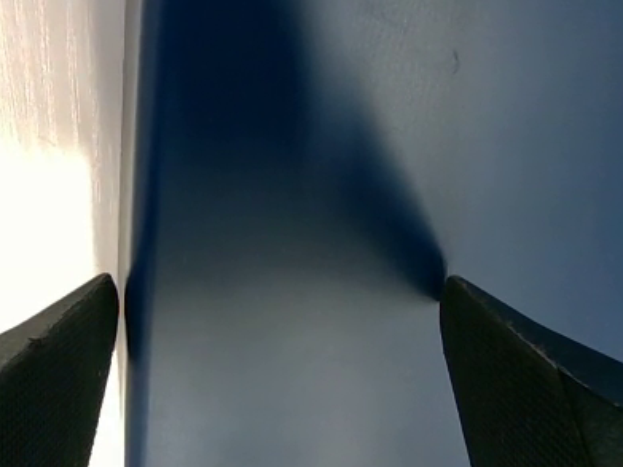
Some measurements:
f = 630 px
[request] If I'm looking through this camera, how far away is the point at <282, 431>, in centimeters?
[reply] About 16.0 centimeters
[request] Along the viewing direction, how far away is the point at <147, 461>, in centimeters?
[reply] About 15.3 centimeters
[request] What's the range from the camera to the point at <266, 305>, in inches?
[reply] About 5.5 inches
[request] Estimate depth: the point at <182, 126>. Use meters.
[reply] About 0.113 meters
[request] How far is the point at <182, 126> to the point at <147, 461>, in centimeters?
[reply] About 8.7 centimeters
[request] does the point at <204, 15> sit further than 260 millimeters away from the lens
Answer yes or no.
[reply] No
